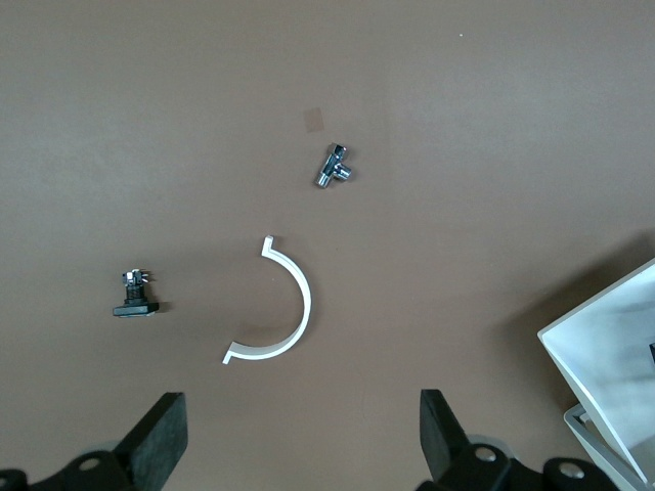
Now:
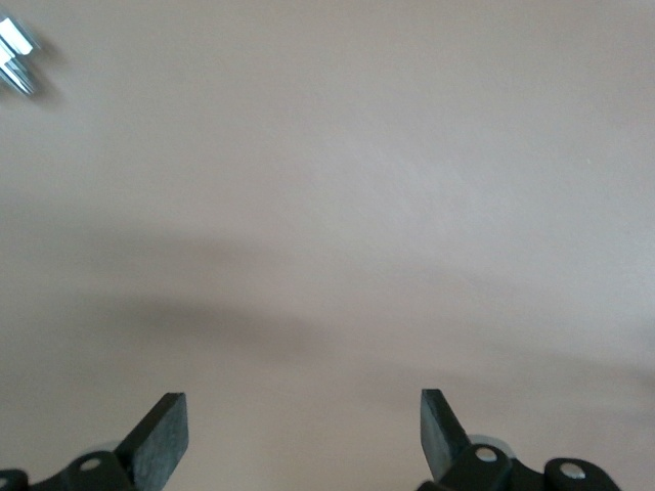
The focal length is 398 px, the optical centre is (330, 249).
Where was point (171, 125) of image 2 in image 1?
[422, 163]
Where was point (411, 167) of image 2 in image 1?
[577, 130]
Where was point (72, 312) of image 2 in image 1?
[397, 289]
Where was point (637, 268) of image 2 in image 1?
out of view
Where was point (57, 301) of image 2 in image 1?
[388, 285]
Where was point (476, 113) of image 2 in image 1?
[613, 76]
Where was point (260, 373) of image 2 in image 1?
[515, 293]
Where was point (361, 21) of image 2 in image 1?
[517, 52]
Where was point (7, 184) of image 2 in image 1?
[346, 230]
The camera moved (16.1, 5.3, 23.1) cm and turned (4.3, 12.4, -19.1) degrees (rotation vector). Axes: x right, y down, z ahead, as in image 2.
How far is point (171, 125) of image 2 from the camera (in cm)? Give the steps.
Match in image 1: (422, 163)
Lens distortion: small
Without the rotation = (422, 163) rotated by (-4.3, -12.4, 19.1) degrees = (352, 215)
Shift in x = 352 − 171 = 181 px
Pixels from centre = 352 − 330 = 22 px
Depth = (focal length × move right − pixels from centre × move ahead) ÷ shift = (398 × 16.1 − 22 × 23.1) ÷ 181 = (6407.8 − 508.2) ÷ 181 = 5899.6 ÷ 181 = 32.6 cm
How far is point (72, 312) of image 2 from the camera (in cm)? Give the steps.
Match in image 1: (397, 289)
Lens distortion: small
Without the rotation = (397, 289) rotated by (-4.3, -12.4, 19.1) degrees = (290, 324)
Shift in x = 290 − 72 = 218 px
Pixels from centre = 290 − 330 = -40 px
Depth = (focal length × move right − pixels from centre × move ahead) ÷ shift = (398 × 16.1 − (-40) × 23.1) ÷ 218 = (6407.8 − (-924)) ÷ 218 = 7331.8 ÷ 218 = 33.6 cm
